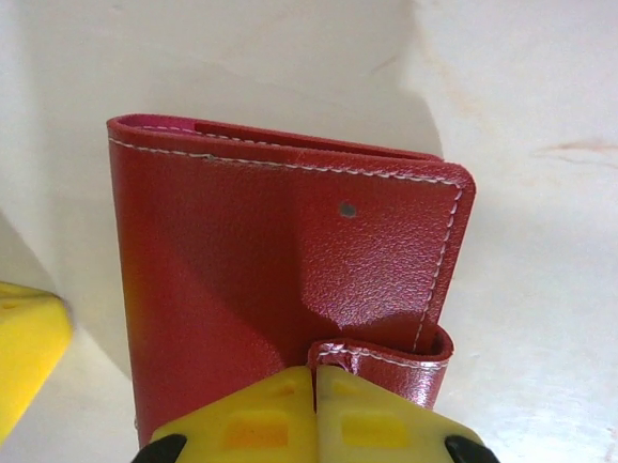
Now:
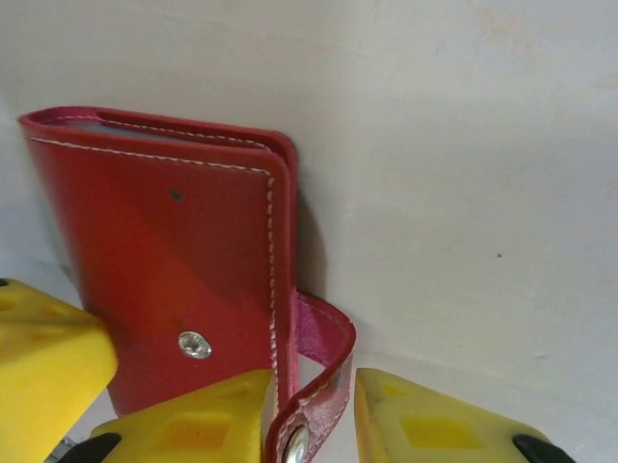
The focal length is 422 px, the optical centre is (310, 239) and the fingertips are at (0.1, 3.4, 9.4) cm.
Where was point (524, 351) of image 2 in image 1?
[464, 352]
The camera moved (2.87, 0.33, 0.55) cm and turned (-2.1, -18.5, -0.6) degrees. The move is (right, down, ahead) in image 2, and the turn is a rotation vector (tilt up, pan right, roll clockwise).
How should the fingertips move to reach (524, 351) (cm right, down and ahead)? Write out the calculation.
In image 1: (464, 352)
Lens distortion: small
Corrected for the turn = (464, 352) rotated by (2.1, 18.5, 0.6) degrees = (642, 359)
Shift in x = 642 - 524 = 118 px
Pixels from centre = 642 - 310 = 332 px
Depth = (focal length * move right - pixels from centre * move ahead) / shift = (422 * 2.87 - 332 * 0.55) / 118 = (1211.14 - 182.6) / 118 = 1028.54 / 118 = 8.7 cm
Right of the camera = (x - centre x) * depth / focal length = (524 - 310) * 8.7 / 422 = 4.4 cm
Down from the camera = (y - centre y) * depth / focal length = (351 - 239) * 8.7 / 422 = 2.3 cm
Offset = (right, down, depth) - fingertips = (4.4, 2.3, 8.7) - (0.1, 3.4, 9.4) = (4.3, -1.1, -0.7) cm
Between the fingers? maybe
